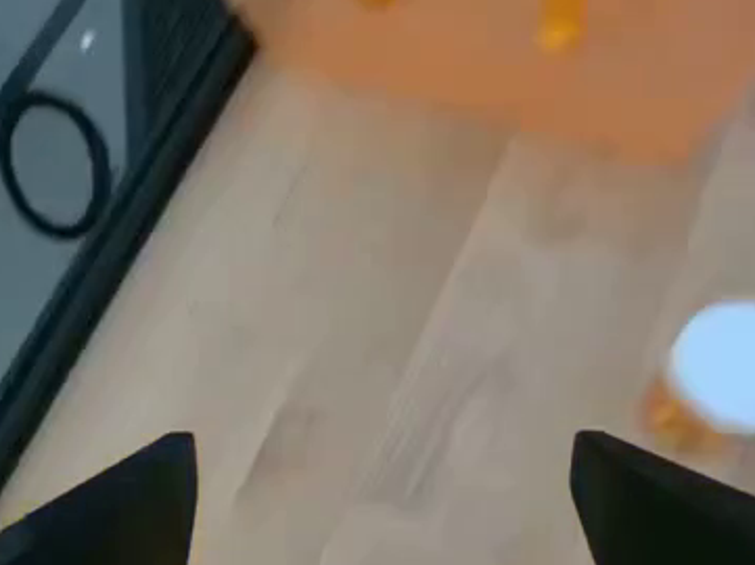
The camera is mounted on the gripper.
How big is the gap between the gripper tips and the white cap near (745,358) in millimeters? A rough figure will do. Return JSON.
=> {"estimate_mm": 172}
